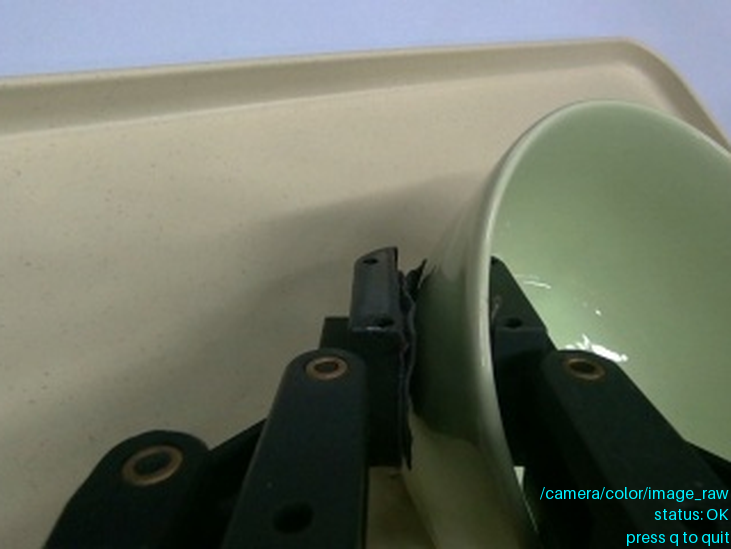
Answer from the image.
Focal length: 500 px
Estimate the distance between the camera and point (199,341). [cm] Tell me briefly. Maybe 12.5 cm.
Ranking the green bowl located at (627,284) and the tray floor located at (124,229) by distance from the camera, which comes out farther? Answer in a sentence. I'd go with the green bowl.
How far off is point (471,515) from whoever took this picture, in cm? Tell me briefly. Around 7.8 cm.
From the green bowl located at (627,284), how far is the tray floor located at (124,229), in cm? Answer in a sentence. That's roughly 16.0 cm.
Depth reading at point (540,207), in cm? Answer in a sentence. The depth is 15.6 cm.
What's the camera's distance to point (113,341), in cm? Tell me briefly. About 11.8 cm.
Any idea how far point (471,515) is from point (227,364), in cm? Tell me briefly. Somewhere around 7.2 cm.
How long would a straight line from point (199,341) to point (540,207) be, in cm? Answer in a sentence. It's about 10.9 cm.
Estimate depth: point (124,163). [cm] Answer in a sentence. Point (124,163) sits about 13.6 cm away.
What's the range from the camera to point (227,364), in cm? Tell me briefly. Depth: 12.5 cm.
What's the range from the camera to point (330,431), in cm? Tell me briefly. Maybe 6.0 cm.
